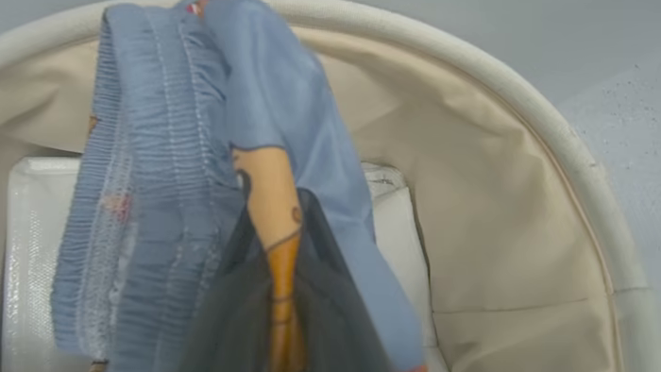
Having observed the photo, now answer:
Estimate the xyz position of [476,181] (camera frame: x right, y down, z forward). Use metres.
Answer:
(0.075, -0.002, 0.248)

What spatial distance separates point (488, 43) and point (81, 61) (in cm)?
20.8

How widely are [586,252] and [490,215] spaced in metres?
0.050

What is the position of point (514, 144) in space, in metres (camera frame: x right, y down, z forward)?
(0.082, -0.018, 0.214)

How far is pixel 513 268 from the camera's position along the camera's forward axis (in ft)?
0.788

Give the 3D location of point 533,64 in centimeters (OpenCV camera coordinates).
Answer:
(12.6, -7.6, 29.6)

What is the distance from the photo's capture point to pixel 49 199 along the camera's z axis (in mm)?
252

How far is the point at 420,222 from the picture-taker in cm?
29.3

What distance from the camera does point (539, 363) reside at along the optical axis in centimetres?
22.3

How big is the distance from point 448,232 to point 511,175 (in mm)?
60

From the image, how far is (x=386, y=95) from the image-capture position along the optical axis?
23.5 centimetres

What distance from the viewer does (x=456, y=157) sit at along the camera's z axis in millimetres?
250

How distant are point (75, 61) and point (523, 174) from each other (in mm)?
208

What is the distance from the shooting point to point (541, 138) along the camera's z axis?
0.659ft

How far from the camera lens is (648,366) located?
0.619 ft

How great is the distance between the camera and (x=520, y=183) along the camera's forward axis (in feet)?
0.736
